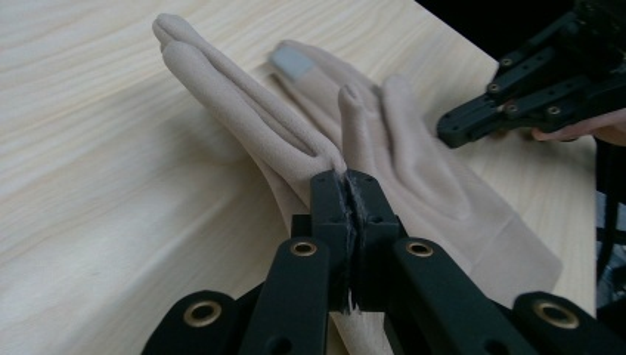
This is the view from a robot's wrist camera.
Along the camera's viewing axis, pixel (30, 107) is 0.154 meters out.
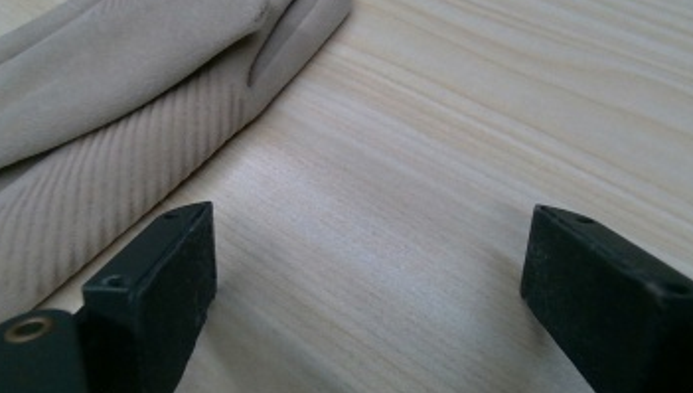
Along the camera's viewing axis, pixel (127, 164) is 0.114 meters out.
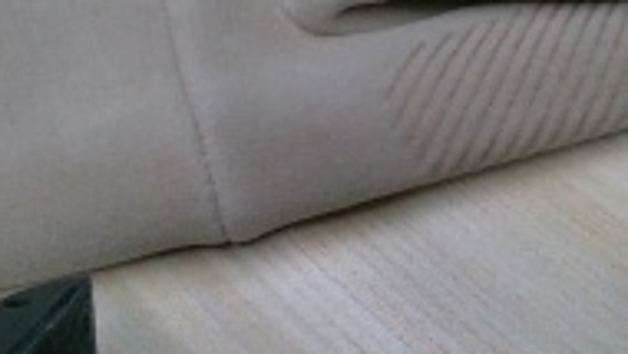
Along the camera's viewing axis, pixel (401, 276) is 0.112 meters out.
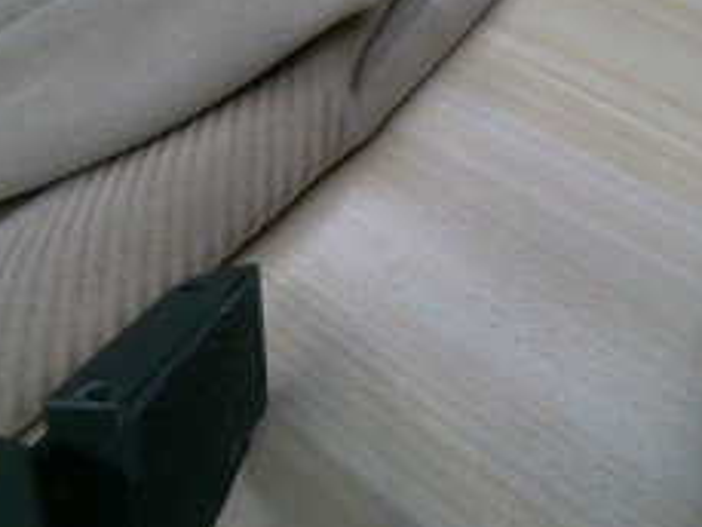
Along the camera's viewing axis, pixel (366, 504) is 0.101 meters out.
